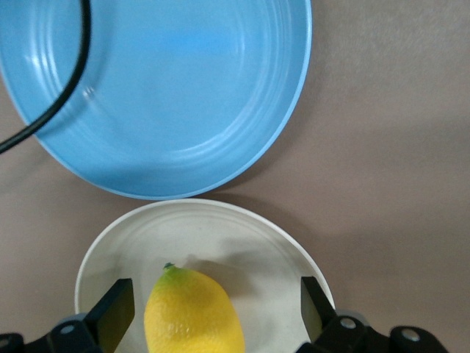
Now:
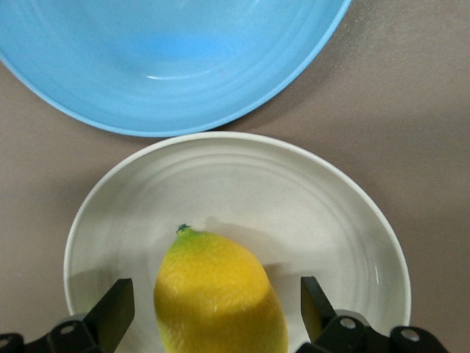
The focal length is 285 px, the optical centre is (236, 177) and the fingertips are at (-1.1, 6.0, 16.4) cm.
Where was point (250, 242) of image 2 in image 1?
[220, 274]
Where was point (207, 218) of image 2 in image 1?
[188, 255]
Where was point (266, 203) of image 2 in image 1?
[233, 246]
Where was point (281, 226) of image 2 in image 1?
[245, 263]
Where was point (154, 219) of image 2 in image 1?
[147, 253]
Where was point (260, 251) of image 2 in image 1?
[228, 281]
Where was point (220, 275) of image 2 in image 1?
[192, 305]
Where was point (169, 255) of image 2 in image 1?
[156, 288]
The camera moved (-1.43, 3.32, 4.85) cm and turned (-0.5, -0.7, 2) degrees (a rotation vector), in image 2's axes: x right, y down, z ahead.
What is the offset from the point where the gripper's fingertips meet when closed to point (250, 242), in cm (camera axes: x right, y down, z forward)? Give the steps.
In image 1: (220, 274)
Lens distortion: small
Without the rotation = (220, 274) rotated by (0.5, 0.7, -2) degrees = (227, 272)
Shift in y = 272 - 242 = 30 px
Pixels from centre = 272 - 177 = 95 px
Depth = (focal length * move down - pixels from centre * move ahead) / shift = (285 * 3.32 - 95 * 4.85) / 30 = (946.2 - 460.75) / 30 = 485.45 / 30 = 16.2 cm
Right of the camera = (x - centre x) * depth / focal length = (250 - 236) * 16.2 / 285 = 0.8 cm
Down from the camera = (y - centre y) * depth / focal length = (242 - 177) * 16.2 / 285 = 3.7 cm
From the fingertips = (right, down, depth) - fingertips = (0.8, 3.7, 16.2) - (-1.1, 6.0, 16.4) = (1.9, -2.3, -0.2) cm
Between the fingers? no
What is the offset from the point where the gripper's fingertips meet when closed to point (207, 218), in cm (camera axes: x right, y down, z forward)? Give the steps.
In image 1: (188, 255)
Lens distortion: small
Without the rotation = (188, 255) rotated by (0.5, 0.7, -2) degrees = (194, 254)
Shift in y = 254 - 218 = 36 px
Pixels from centre = 254 - 177 = 77 px
Depth = (focal length * move down - pixels from centre * move ahead) / shift = (285 * 3.32 - 77 * 4.85) / 36 = (946.2 - 373.45) / 36 = 572.75 / 36 = 15.9 cm
Right of the camera = (x - centre x) * depth / focal length = (207 - 236) * 15.9 / 285 = -1.6 cm
Down from the camera = (y - centre y) * depth / focal length = (218 - 177) * 15.9 / 285 = 2.3 cm
From the fingertips = (right, down, depth) - fingertips = (-1.6, 2.3, 15.9) - (-1.1, 6.0, 16.4) = (-0.5, -3.7, -0.5) cm
Between the fingers? no
